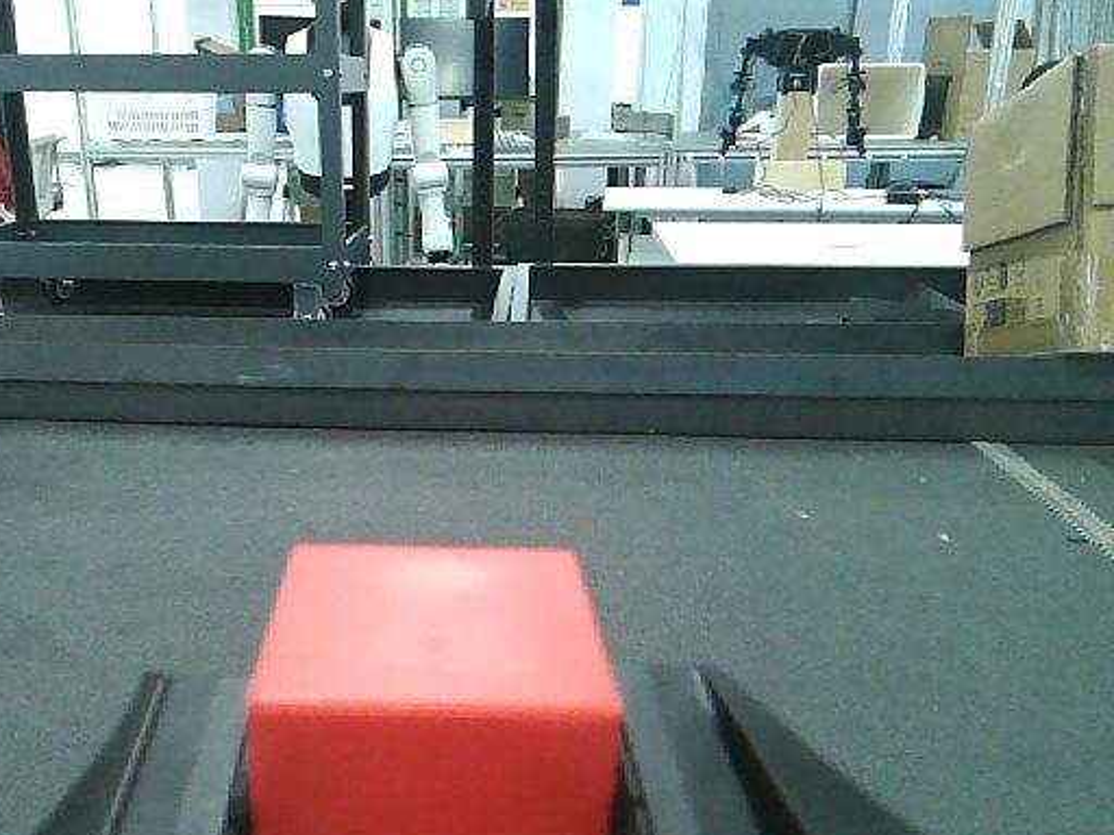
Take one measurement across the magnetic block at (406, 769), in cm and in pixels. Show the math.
Real span ~ 3.2 cm
Edge pixels: (248, 766), (615, 775)
Span in the image = sqrt((615 - 248)**2 + (775 - 766)**2) = 367 px
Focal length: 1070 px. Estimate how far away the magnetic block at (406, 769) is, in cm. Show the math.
Distance = focal length * real span / span in the image = 1070 * 3.2 / 367 = 9.3 cm
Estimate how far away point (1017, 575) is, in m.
0.705
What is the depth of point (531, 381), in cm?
95.6
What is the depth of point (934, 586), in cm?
69.3
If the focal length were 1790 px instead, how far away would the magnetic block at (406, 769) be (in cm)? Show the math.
Distance = focal length * real span / span in the image = 1790 * 3.2 / 367 = 15.6 cm
